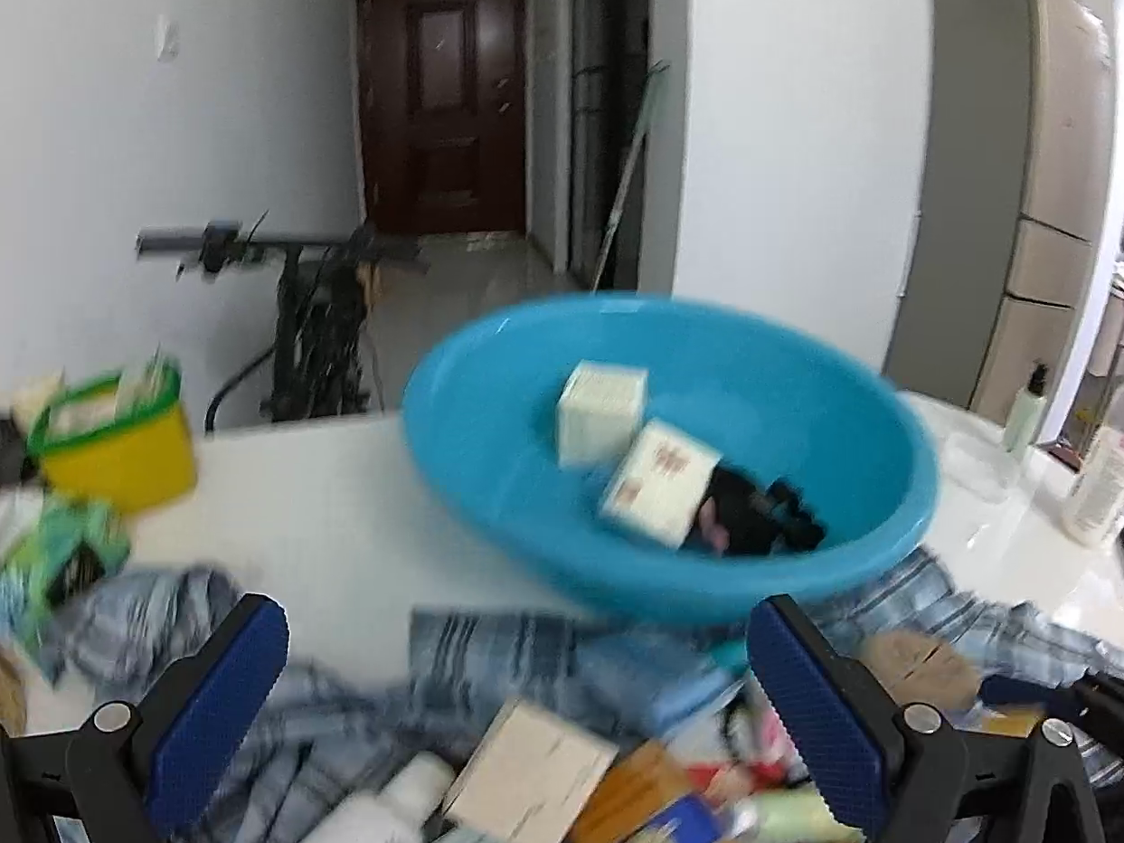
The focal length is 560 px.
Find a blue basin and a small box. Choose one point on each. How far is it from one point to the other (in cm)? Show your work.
Blue basin: pixel (788, 408), depth ≈ 42.8 cm
Small box: pixel (601, 403), depth ≈ 40.0 cm
Difference in the image plane ≈ 16.6 cm
Depth difference = 42.8 - 40.0 = 2.8 cm
Straight-line distance = √(difference in the image plane² + depth difference²) = √(16.6² + 2.8²) = 16.8 cm
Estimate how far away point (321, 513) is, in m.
0.387
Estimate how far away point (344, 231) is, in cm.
314.6
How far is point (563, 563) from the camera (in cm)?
21.8
